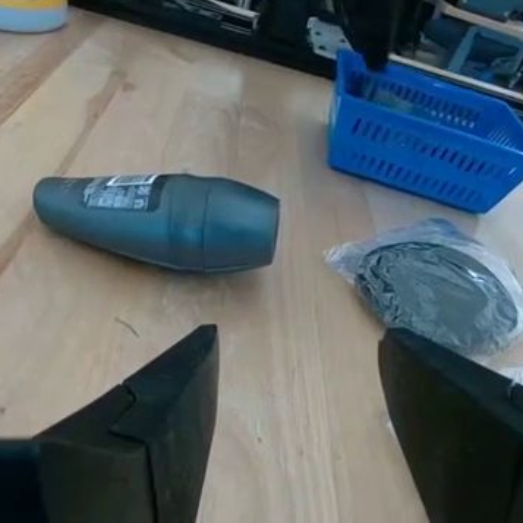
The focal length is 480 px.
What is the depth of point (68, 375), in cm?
16.9
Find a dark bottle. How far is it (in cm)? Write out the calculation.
Position in the image: (158, 220)
Opposite edges: (41, 222), (279, 222)
Size in pixels = 279 - 41 = 238 px
Real size: about 10.2 cm
Distance from the camera = focal length * real size / size in pixels = 480 * 10.2 / 238 = 20.6 cm
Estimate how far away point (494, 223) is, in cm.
34.8
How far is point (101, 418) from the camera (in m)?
0.07
